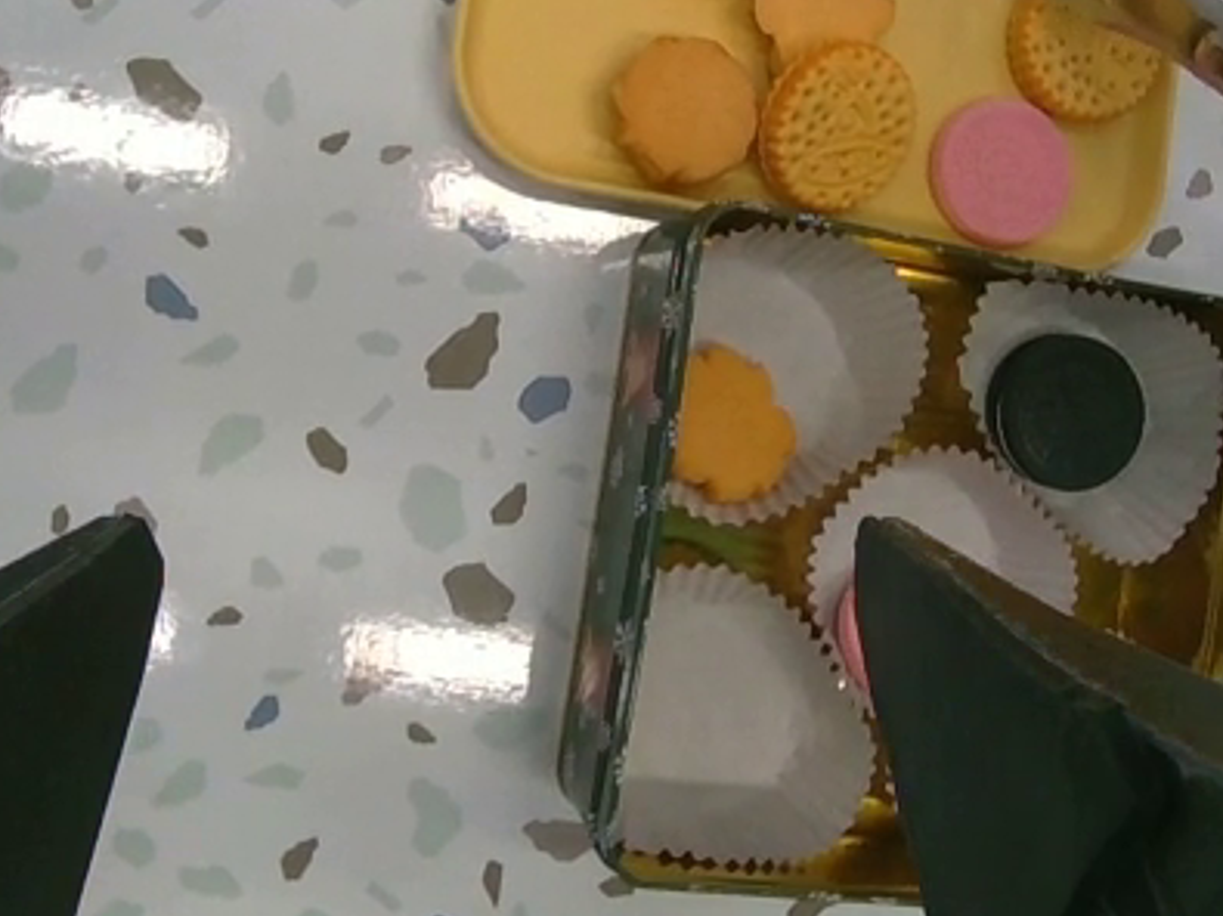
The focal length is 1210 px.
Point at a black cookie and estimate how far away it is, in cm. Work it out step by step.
Position in the image: (1066, 413)
Edge pixels: (1065, 332), (1065, 490)
Span in the image = 490 − 332 = 158 px
Actual span ≈ 4.6 cm
Distance from the camera = focal length × actual span ÷ span in the image = 1210 × 4.6 ÷ 158 = 35.2 cm
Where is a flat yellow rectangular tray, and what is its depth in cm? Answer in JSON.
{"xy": [534, 23], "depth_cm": 33.7}
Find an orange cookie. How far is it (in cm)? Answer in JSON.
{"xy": [735, 425], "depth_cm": 32.7}
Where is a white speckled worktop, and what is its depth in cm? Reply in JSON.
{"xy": [23, 54], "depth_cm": 31.1}
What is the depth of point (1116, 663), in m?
0.095
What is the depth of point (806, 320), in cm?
34.6
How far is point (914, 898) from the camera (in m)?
0.311
